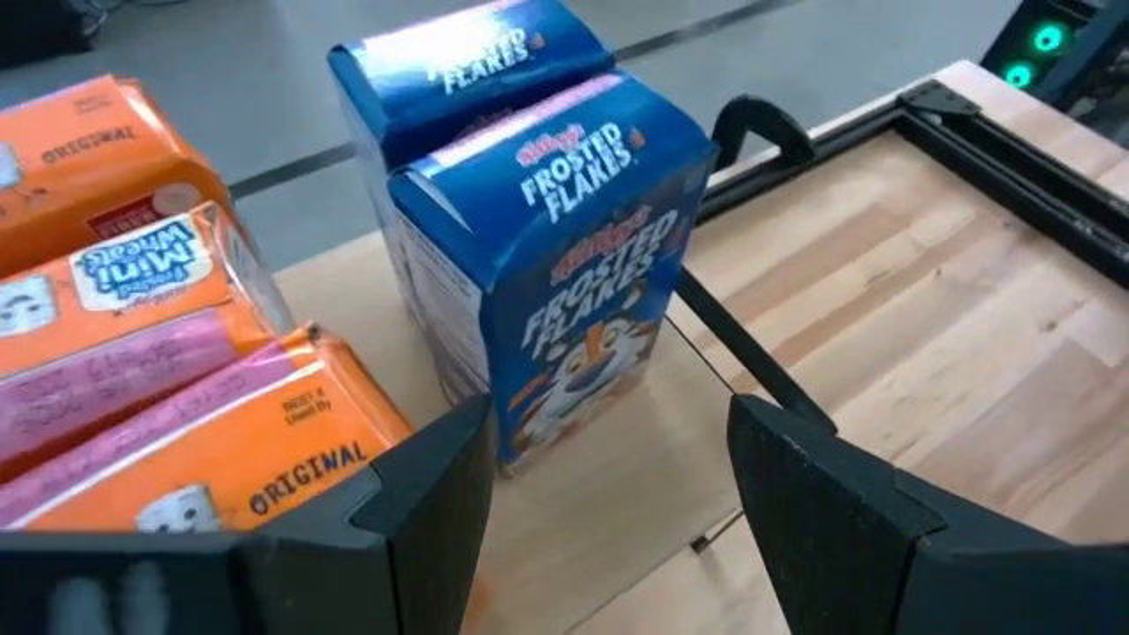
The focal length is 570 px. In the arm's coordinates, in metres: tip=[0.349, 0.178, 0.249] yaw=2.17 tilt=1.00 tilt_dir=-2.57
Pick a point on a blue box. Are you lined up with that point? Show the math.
Blue box: pixel (547, 265)
Going straight down, the gripper lands at: (583, 569)
Gap right in the picture: about -0.015 m
Gap up in the picture: about 0.035 m
Picture right, in the arm's axes = (cos(yaw), sin(yaw)) = (cos(2.17), sin(2.17)) = (-0.564, 0.826)
Picture up, in the arm's axes = (-sin(yaw), cos(yaw)) = (-0.826, -0.564)
Move = gap right * picture right + gap up * picture up = -0.015 * (-0.564, 0.826) + 0.035 * (-0.826, -0.564) = (-0.020, -0.032) m
New position = tip + move = (0.349, 0.178) + (-0.020, -0.032) = (0.329, 0.146) m
Distance to move = sqrt((-0.020)^2 + (-0.032)^2) = 0.038 m
Lined up (within 0.02 m)? 0.038 >= 0.02, so no
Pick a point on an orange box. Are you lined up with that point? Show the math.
Orange box: pixel (157, 353)
Going straight down, the gripper lands at: (583, 569)
Gap right in the picture: about -0.082 m
Gap up in the picture: about 0.004 m
Picture right, in the arm's axes = (cos(yaw), sin(yaw)) = (cos(2.17), sin(2.17)) = (-0.564, 0.826)
Picture up, in the arm's axes = (-sin(yaw), cos(yaw)) = (-0.826, -0.564)
Move = gap right * picture right + gap up * picture up = -0.082 * (-0.564, 0.826) + 0.004 * (-0.826, -0.564) = (0.043, -0.070) m
New position = tip + move = (0.349, 0.178) + (0.043, -0.070) = (0.392, 0.108) m
Distance to move = sqrt(0.043^2 + (-0.070)^2) = 0.082 m
Lined up (within 0.02 m)? 0.082 >= 0.02, so no
